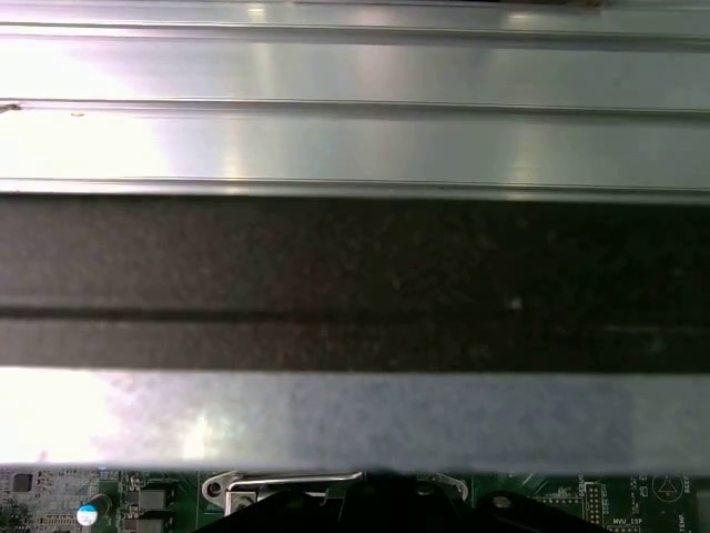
Q1. How far from the spot at (655,107) is the spot at (492,30)?
Options: 191 mm | 395 mm | 92 mm
A1. 92 mm

Q2. Now determine: the spot at (100,515) or the spot at (386,167), which is farther from the camera?
Options: the spot at (100,515) | the spot at (386,167)
A2. the spot at (386,167)

Q3. How far is the spot at (275,151) away from the spot at (302,159)?
A3. 14 mm.

Q4. Does the spot at (323,127) sit beyond the 90 mm mark from the camera?
Options: No | Yes
A4. Yes

